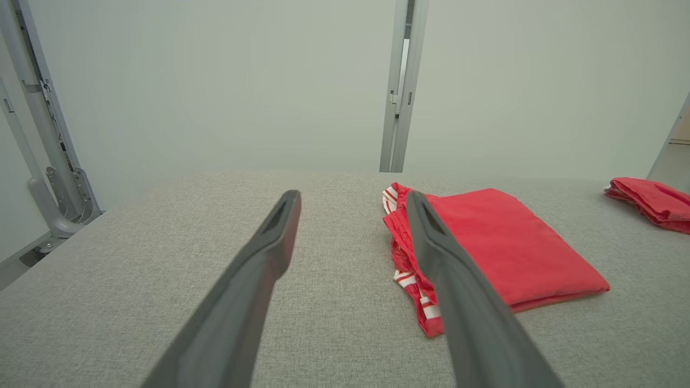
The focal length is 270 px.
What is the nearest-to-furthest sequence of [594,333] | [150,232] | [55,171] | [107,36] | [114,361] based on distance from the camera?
[114,361] < [594,333] < [150,232] < [107,36] < [55,171]

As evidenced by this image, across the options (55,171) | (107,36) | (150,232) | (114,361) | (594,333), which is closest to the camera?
(114,361)

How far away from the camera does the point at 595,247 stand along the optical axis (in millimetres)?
340

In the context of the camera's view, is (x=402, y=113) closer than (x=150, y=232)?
No

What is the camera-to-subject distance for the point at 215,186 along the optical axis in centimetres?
45.8

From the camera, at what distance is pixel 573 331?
240 millimetres

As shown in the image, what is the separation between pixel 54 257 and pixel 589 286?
0.606 metres

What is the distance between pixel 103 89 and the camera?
74.1 centimetres

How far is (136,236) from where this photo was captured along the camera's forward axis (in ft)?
1.097

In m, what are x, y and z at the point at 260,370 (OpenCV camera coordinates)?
(-0.066, 0.138, 0.207)

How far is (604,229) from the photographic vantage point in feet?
1.253

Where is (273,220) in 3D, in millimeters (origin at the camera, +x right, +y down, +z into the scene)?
(-24, 9, 90)

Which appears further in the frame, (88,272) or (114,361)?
(88,272)

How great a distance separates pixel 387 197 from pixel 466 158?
59.2 centimetres

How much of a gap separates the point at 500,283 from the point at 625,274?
19.3 centimetres

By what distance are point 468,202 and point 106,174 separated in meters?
1.104

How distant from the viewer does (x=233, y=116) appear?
790 mm

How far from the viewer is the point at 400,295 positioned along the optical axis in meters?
0.265

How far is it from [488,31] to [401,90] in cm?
27.7

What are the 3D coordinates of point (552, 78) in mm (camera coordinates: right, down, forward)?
(618, -343, 748)

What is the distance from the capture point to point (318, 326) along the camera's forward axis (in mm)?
237

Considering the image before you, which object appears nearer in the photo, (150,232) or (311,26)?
(150,232)

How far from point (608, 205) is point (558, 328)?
0.369m
